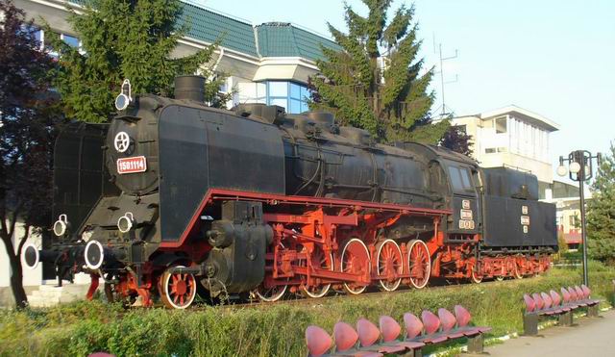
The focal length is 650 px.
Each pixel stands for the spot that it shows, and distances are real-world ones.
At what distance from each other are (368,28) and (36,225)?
19.7 meters

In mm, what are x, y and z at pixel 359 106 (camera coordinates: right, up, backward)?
(2298, 3162, -28547)

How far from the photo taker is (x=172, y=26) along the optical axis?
16750mm

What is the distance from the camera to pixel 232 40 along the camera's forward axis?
1180 inches

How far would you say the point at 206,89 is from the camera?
56.0 ft

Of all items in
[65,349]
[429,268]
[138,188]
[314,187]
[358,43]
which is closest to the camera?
[65,349]

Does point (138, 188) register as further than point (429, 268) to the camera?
No

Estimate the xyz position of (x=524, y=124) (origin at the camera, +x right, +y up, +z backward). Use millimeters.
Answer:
(22356, 5552, -67125)

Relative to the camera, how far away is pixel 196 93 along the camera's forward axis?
44.0ft

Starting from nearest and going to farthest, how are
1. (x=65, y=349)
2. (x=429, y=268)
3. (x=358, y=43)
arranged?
1. (x=65, y=349)
2. (x=429, y=268)
3. (x=358, y=43)

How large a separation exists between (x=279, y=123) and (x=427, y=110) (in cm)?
1610

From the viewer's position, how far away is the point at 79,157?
13133 millimetres

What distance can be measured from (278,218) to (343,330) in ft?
19.2

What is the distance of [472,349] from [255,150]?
18.4ft

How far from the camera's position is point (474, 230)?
20.7m

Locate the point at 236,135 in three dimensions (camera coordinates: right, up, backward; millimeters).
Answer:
(-1389, 851, -12797)

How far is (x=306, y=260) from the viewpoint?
14414 mm

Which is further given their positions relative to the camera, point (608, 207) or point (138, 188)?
point (608, 207)

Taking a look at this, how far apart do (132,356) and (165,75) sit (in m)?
11.0

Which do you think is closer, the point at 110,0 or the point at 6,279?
the point at 110,0

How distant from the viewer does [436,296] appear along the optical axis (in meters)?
11.9

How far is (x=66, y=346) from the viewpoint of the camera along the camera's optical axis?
571cm

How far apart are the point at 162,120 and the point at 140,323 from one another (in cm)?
565
